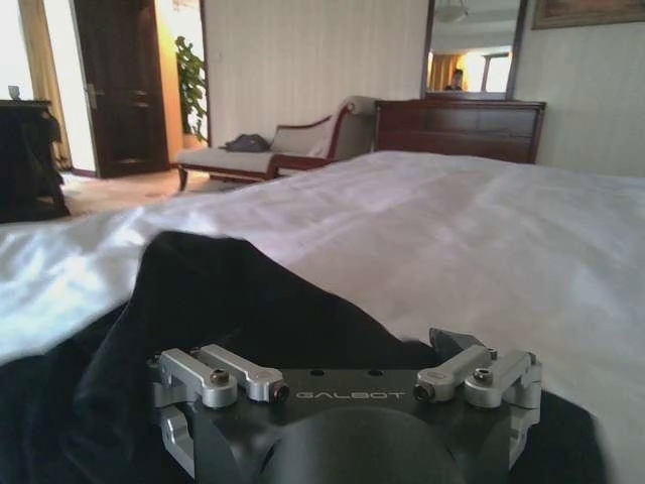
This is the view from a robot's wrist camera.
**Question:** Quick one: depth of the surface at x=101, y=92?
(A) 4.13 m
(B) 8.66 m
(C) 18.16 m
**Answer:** A

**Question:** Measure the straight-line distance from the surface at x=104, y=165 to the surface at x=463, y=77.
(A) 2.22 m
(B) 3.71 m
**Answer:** B

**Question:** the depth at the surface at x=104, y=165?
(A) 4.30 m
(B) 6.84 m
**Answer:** A

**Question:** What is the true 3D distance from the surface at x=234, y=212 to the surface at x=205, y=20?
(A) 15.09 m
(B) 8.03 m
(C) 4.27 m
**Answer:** C

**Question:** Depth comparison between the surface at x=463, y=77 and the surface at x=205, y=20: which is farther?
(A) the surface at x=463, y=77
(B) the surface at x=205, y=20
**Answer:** B

